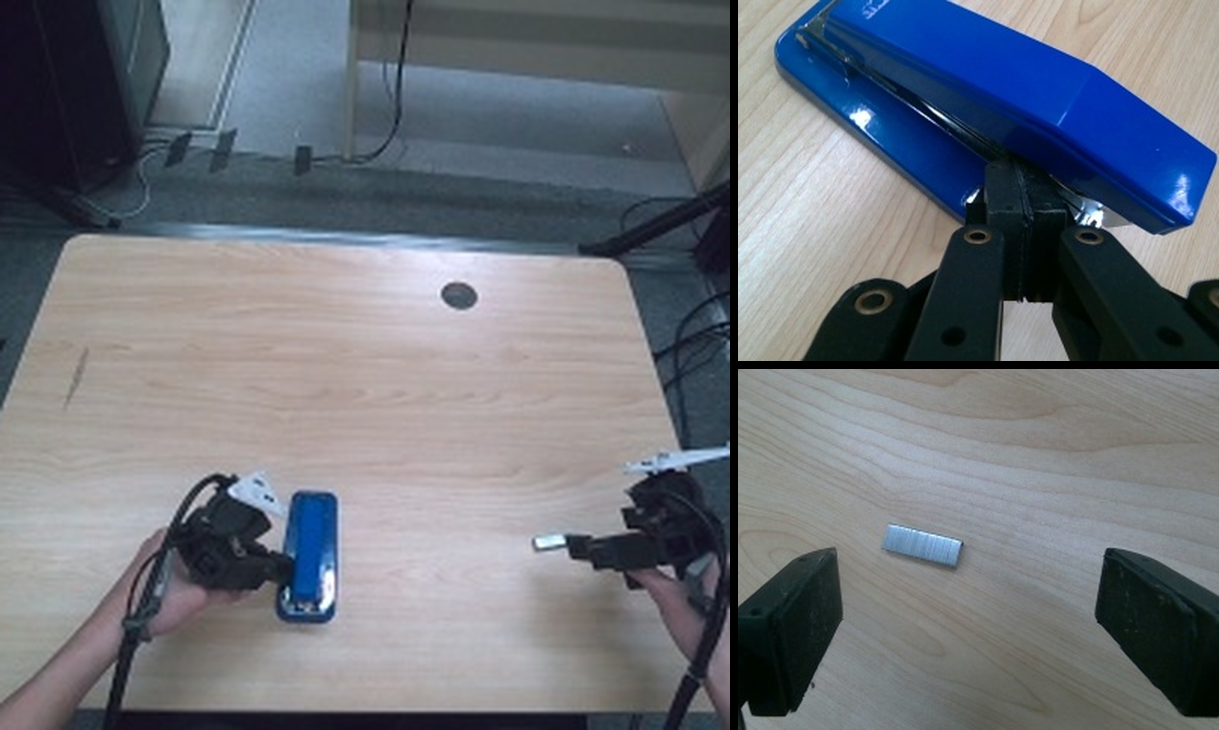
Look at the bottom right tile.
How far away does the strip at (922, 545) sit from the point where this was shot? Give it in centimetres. 14.9
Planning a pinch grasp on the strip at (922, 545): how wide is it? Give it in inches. 0.5
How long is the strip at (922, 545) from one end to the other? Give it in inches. 1.4
